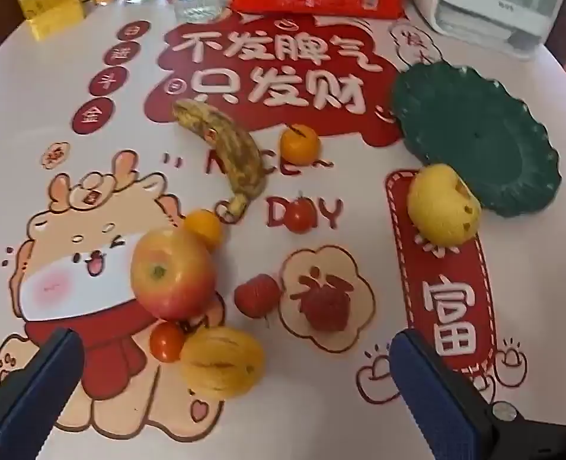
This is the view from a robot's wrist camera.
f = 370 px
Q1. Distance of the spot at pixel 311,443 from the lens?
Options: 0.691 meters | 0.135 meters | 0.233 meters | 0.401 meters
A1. 0.233 meters

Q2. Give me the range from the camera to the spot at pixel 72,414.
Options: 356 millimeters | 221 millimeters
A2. 221 millimeters

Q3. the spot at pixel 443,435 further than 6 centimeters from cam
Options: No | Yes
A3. Yes

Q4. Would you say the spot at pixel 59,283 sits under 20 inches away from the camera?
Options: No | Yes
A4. Yes

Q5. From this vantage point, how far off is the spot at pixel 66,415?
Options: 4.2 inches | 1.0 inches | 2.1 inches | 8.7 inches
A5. 8.7 inches

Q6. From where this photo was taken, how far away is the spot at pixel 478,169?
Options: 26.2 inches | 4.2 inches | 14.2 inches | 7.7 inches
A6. 14.2 inches

